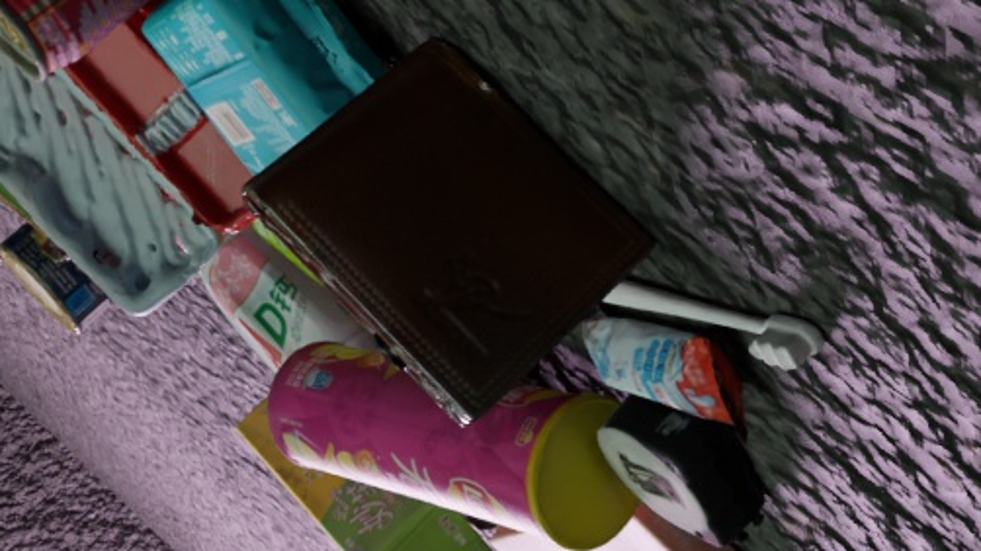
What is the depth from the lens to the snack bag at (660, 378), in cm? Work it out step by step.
Edge pixels: (578, 335), (740, 386)
Actual span across the view ≈ 6.8 cm
Span in pixels = sqrt((740 - 578)^2 + (386 - 335)^2) = 170 px
Focal length ≈ 1790 px
Distance = focal length * actual span / span in pixels = 1790 * 6.8 / 170 = 71.6 cm
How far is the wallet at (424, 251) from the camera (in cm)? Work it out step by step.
Edge pixels: (340, 108), (564, 339)
Actual span across the view ≈ 12.0 cm
Span in pixels = sqrt((564 - 340)^2 + (339 - 108)^2) = 322 px
Distance = focal length * actual span / span in pixels = 1790 * 12.0 / 322 = 66.7 cm
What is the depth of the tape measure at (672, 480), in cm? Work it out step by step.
Edge pixels: (613, 411), (759, 519)
Actual span across the view ≈ 7.8 cm
Span in pixels = sqrt((759 - 613)^2 + (519 - 411)^2) = 182 px
Distance = focal length * actual span / span in pixels = 1790 * 7.8 / 182 = 76.7 cm
